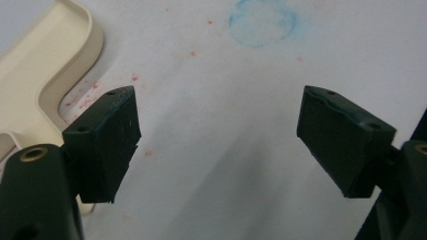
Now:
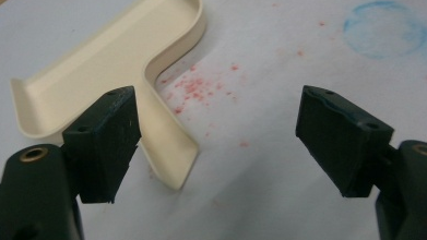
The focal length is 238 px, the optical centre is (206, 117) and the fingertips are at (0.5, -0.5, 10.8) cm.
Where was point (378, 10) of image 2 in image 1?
[256, 2]
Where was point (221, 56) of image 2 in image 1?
[121, 68]
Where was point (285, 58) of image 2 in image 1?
[180, 60]
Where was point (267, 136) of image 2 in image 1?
[169, 141]
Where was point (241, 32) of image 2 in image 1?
[139, 41]
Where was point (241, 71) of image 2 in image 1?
[141, 80]
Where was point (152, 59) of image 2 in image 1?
[45, 85]
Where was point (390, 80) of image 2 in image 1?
[270, 66]
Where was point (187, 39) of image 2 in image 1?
[83, 57]
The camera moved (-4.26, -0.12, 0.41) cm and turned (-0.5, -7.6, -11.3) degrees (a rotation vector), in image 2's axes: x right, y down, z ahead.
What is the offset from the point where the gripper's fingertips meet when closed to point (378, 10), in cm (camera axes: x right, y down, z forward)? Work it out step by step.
Match in image 1: (256, 2)
Lens distortion: small
With the camera's turn undone = (256, 2) rotated by (0.5, 7.6, 11.3) degrees = (313, 10)
Shift in x = 313 - 378 = -65 px
Pixels from centre = 313 - 206 = 107 px
Depth = (focal length · move right - pixels from centre · move ahead) / shift = (238 · (-4.26) - 107 · 0.41) / (-65) = (-1013.88 - 43.87) / (-65) = -1057.75 / (-65) = 16.3 cm
Right of the camera = (x - centre x) · depth / focal length = (378 - 206) · 16.3 / 238 = 11.8 cm
Down from the camera = (y - centre y) · depth / focal length = (10 - 117) · 16.3 / 238 = -7.3 cm
Offset = (right, down, depth) - fingertips = (11.8, -7.3, 16.3) - (0.5, -0.5, 10.8) = (11.3, -6.8, 5.5) cm
Between the fingers? no
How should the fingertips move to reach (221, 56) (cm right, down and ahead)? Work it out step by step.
Match in image 1: (121, 68)
Lens distortion: small
With the camera's turn undone = (121, 68) rotated by (0.5, 7.6, 11.3) degrees = (166, 55)
Shift in x = 166 - 221 = -55 px
Pixels from centre = 166 - 206 = -40 px
Depth = (focal length · move right - pixels from centre · move ahead) / shift = (238 · (-4.26) - (-40) · 0.41) / (-55) = (-1013.88 - (-16.4)) / (-55) = -997.48 / (-55) = 18.1 cm
Right of the camera = (x - centre x) · depth / focal length = (221 - 206) · 18.1 / 238 = 1.1 cm
Down from the camera = (y - centre y) · depth / focal length = (56 - 117) · 18.1 / 238 = -4.6 cm
Offset = (right, down, depth) - fingertips = (1.1, -4.6, 18.1) - (0.5, -0.5, 10.8) = (0.6, -4.1, 7.3) cm
Between the fingers? no
